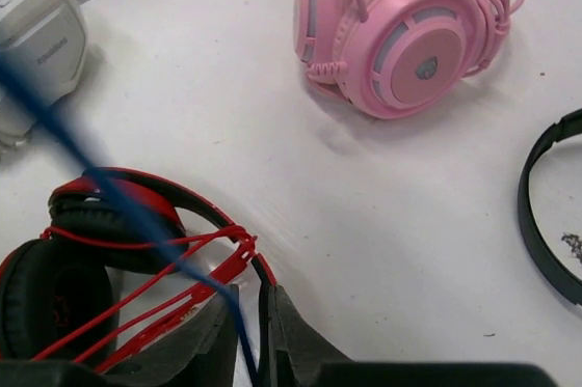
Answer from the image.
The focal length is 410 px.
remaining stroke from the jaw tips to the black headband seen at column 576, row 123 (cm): 16.5
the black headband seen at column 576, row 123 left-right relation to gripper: right
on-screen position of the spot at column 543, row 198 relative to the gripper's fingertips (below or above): above
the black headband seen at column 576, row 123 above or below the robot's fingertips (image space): above
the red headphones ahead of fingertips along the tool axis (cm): 2.9
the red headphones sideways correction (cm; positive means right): -11.1
